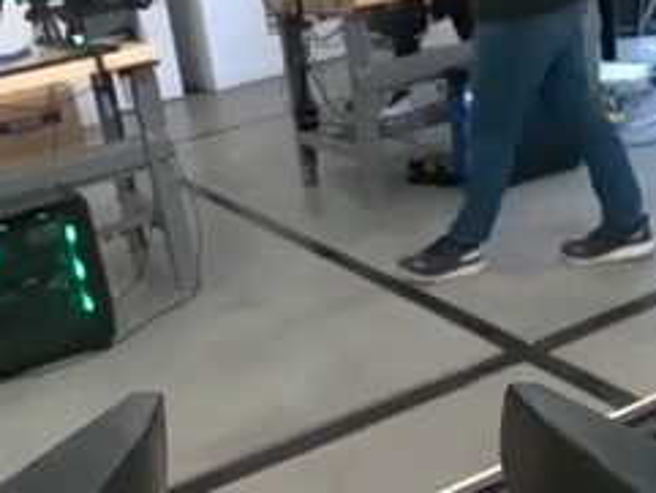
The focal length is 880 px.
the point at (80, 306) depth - 2.60 m
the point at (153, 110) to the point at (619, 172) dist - 1.47 m
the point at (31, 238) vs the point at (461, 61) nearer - The point at (31, 238)
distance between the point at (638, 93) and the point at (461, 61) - 1.50 m
